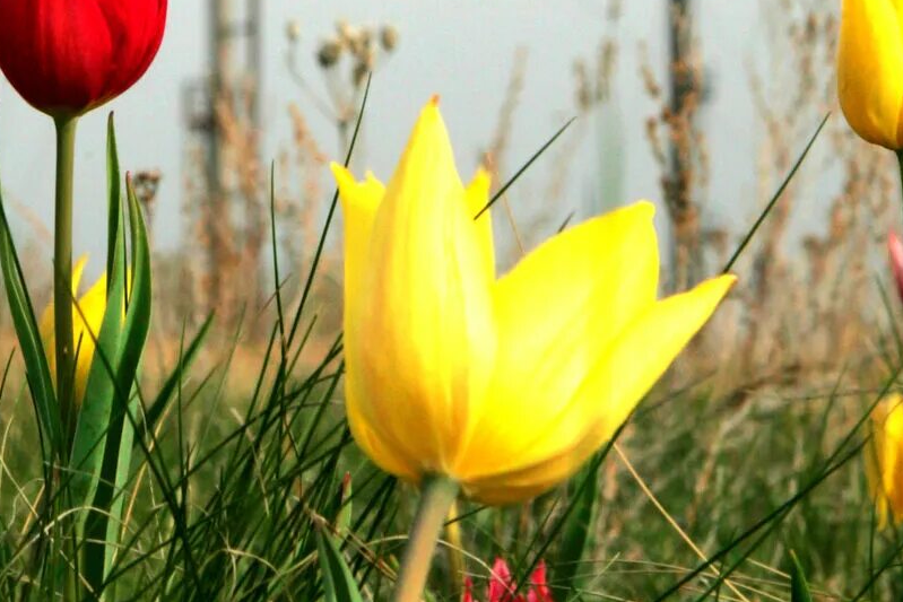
Q: Roughly how much farther back than the yellow tulip at pixel (494, 330) is the red tulip at pixel (74, 2), in centimeters? Just the number.
A: 16.9
Q: Roughly how much farther back than the spot at pixel (430, 332) is the spot at pixel (874, 34), in centimeters? Just the number.
A: 25.0
Q: What depth does the camera see the red tulip petal at pixel (50, 26) at, in centimeters? Just the number.
A: 87.5
Q: Need depth of the spot at pixel (877, 46) from the camera. Use centimeters. Just the number.
A: 94.8
Q: please estimate depth for the spot at pixel (79, 37)
Use centimeters. Just the number.
A: 87.8
